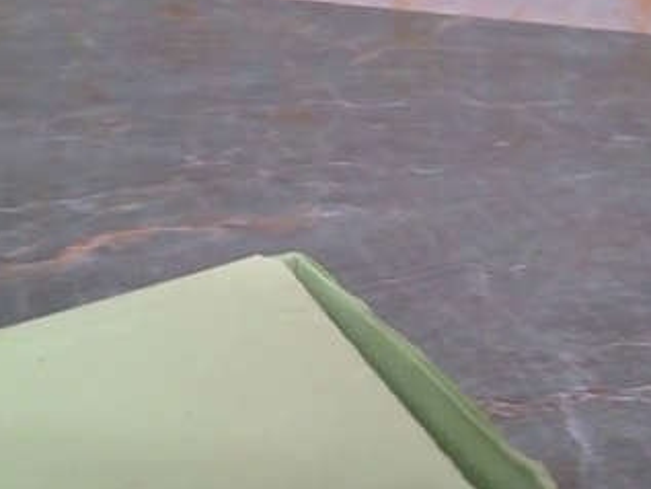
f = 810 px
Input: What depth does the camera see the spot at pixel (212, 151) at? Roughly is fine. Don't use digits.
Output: thirty-two centimetres
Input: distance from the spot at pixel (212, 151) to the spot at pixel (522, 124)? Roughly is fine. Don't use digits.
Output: thirteen centimetres
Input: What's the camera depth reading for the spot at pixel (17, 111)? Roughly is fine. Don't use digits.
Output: thirty-five centimetres
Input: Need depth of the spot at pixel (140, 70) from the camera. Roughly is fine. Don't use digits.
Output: thirty-nine centimetres
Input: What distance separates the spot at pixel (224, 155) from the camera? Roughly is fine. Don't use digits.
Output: thirty-two centimetres
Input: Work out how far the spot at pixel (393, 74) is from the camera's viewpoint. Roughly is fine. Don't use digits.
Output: thirty-nine centimetres
